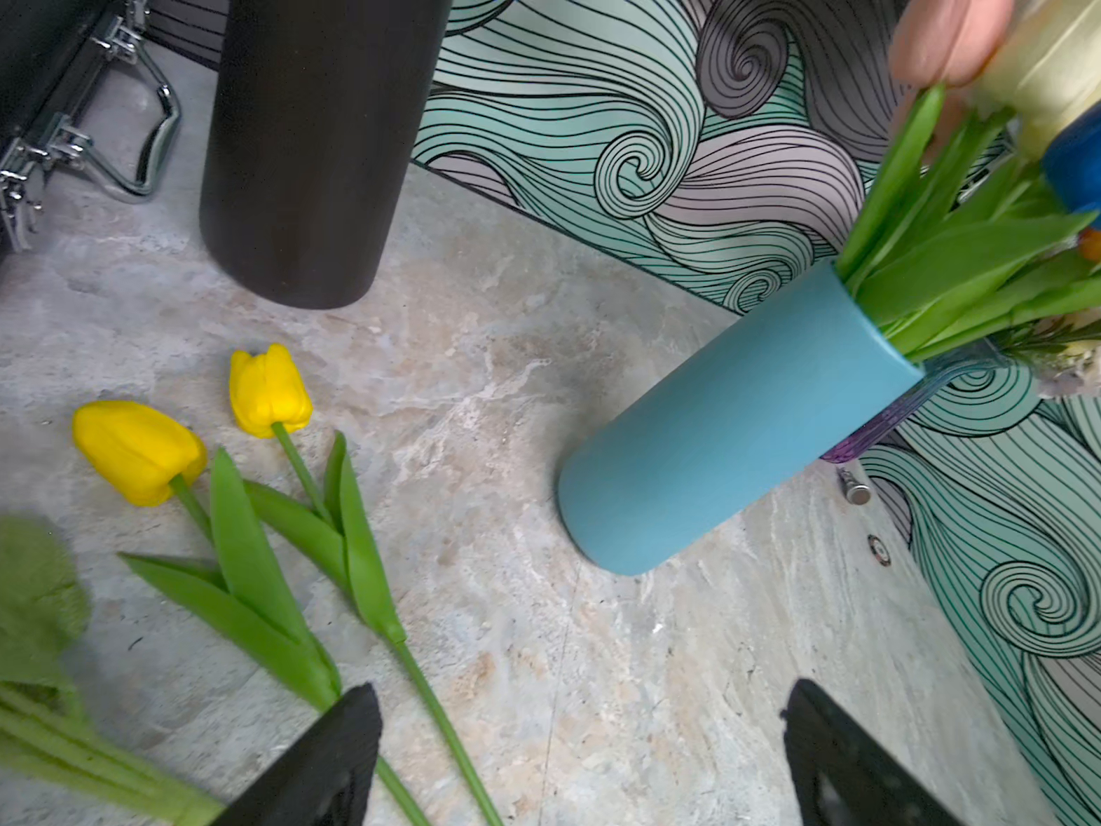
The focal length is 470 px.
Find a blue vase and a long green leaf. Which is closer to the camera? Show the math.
Blue vase: at (798, 372), depth ≈ 22.5 cm
Long green leaf: at (247, 559), depth ≈ 20.1 cm
Depths: 20.1 < 22.5
Closer to the camera: long green leaf
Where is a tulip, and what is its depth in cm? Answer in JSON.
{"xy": [948, 33], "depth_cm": 17.0}
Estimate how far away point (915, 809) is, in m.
0.062
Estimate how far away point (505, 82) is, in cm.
46.8
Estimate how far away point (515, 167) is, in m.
0.535
